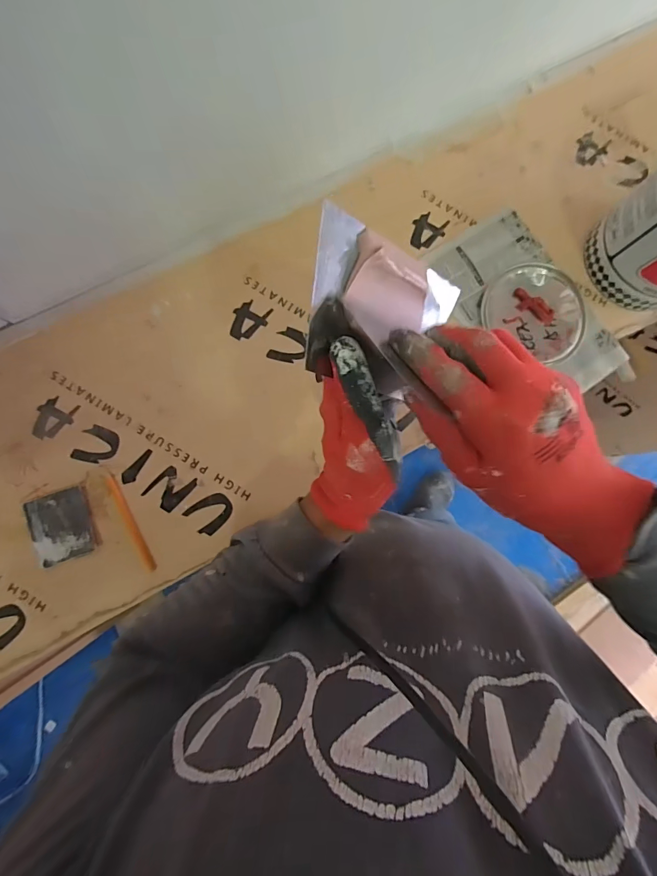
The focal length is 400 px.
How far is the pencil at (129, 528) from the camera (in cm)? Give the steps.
Edges: (105, 473), (153, 571)
Actual span across the line of sight ≈ 14.7 cm
Apparent span = √((153 − 105)² + (571 − 473)²) = 109 px
Distance = focal length × actual span ÷ apparent span = 400 × 14.7 ÷ 109 = 53.9 cm
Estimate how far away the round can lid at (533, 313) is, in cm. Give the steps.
Edges: (487, 286), (580, 343)
Actual span across the line of sight ≈ 15.9 cm
Apparent span = √((580 − 487)² + (343 − 286)²) = 109 px
Distance = focal length × actual span ÷ apparent span = 400 × 15.9 ÷ 109 = 58.3 cm
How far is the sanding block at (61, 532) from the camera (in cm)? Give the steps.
Edges: (52, 492), (72, 559)
Actual span across the line of sight ≈ 9.2 cm
Apparent span = √((72 − 52)² + (559 − 492)²) = 70 px
Distance = focal length × actual span ÷ apparent span = 400 × 9.2 ÷ 70 = 52.6 cm
